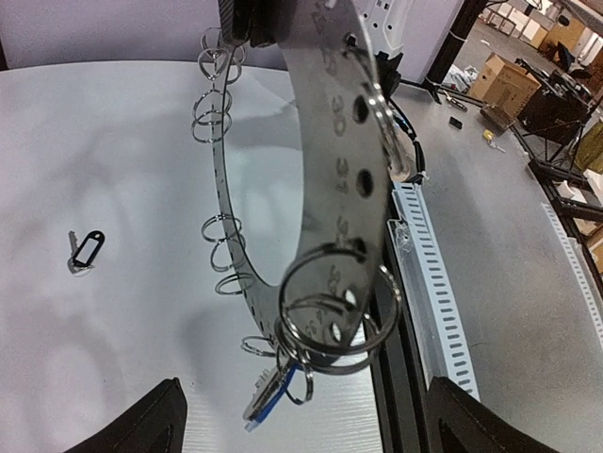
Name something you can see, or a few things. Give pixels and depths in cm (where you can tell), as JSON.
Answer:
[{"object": "slotted cable rail", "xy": [435, 274]}, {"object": "black-headed key", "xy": [85, 250], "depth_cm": 28.9}, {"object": "keyring", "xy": [386, 127]}, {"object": "blue key", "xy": [267, 404]}]

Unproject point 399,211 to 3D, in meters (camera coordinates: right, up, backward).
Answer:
(0.140, 0.021, -0.413)

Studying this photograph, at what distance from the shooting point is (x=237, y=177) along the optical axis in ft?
1.27

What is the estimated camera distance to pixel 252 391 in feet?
0.84

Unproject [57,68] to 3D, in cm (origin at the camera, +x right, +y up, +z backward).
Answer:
(-46.1, 30.9, -45.8)

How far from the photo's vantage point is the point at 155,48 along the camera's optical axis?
1.766 ft

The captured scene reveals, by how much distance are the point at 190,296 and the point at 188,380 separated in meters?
0.08

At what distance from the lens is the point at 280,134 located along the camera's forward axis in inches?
17.81

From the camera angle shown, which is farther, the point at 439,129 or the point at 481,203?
the point at 439,129

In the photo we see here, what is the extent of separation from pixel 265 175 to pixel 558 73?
3861mm

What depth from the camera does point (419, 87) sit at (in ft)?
2.16

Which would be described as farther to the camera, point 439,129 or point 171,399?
point 439,129

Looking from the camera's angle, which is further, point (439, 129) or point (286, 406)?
point (439, 129)

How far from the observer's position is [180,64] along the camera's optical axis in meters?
0.52

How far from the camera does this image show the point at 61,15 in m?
0.43

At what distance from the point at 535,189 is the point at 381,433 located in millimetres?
584

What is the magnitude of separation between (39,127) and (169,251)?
1.043ft

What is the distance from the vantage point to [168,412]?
0.08m
